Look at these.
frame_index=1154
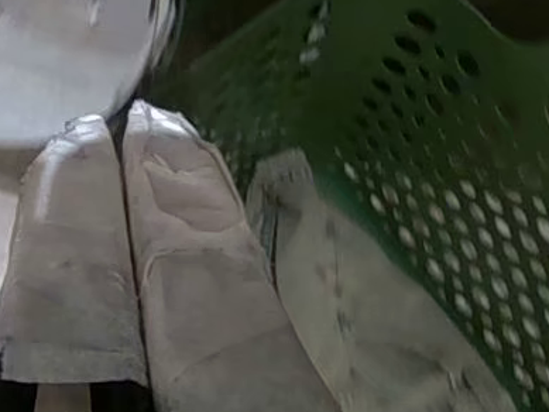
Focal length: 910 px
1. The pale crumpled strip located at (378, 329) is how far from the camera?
769 mm
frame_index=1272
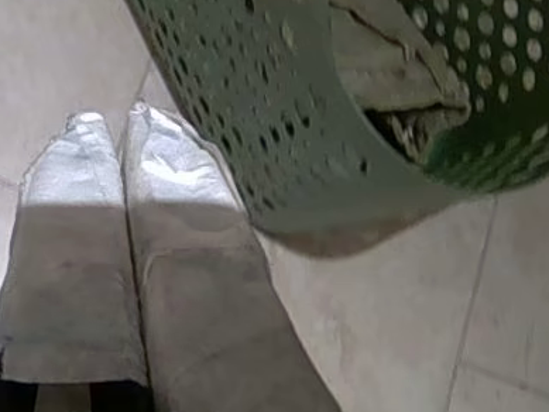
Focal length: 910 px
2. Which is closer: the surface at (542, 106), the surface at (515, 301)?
The surface at (542, 106)
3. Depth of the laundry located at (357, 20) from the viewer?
775 mm
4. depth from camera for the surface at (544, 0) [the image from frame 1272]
730 mm
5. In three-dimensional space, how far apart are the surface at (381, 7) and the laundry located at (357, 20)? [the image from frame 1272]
33 mm
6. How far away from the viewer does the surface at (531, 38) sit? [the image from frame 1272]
767 mm
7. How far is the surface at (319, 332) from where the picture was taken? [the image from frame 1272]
801 mm
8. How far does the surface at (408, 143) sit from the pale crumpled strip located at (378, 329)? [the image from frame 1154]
149 mm
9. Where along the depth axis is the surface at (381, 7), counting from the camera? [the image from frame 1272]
796 mm
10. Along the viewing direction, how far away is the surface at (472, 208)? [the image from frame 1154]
732 mm
